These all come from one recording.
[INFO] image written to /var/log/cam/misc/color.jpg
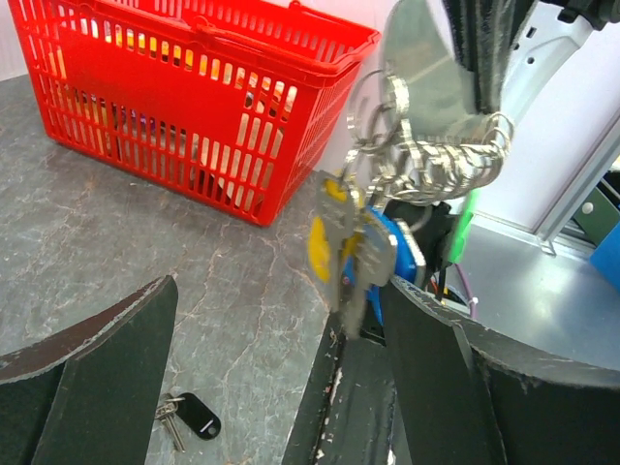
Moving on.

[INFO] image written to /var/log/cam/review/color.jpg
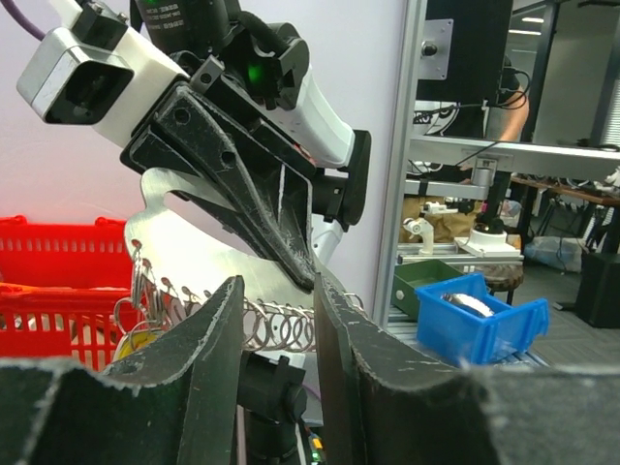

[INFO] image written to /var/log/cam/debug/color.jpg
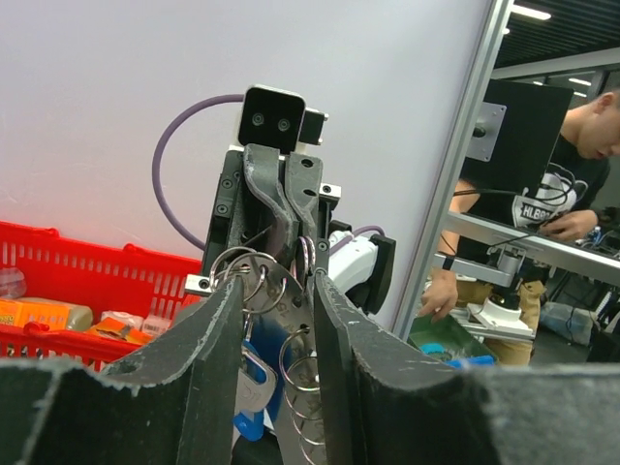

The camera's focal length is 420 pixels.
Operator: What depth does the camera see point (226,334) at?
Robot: about 98 millimetres
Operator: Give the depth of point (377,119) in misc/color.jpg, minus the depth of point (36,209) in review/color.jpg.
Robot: -598 millimetres
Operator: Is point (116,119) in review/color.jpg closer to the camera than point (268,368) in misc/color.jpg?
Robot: yes
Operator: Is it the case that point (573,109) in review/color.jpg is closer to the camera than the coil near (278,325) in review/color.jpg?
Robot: no
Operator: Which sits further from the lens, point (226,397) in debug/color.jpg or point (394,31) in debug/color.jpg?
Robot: point (394,31) in debug/color.jpg
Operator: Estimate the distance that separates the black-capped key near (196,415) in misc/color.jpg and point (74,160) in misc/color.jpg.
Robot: about 439 millimetres
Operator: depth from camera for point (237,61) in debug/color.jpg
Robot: about 687 millimetres
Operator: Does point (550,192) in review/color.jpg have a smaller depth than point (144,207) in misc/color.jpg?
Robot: no
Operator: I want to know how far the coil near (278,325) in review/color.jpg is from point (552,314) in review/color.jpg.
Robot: about 3322 millimetres
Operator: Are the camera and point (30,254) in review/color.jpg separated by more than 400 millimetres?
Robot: yes
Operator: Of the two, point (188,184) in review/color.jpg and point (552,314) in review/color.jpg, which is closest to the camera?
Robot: point (188,184) in review/color.jpg
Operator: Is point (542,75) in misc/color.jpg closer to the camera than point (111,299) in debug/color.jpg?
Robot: yes
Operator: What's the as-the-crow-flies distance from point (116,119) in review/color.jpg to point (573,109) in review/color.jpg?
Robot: about 5163 millimetres
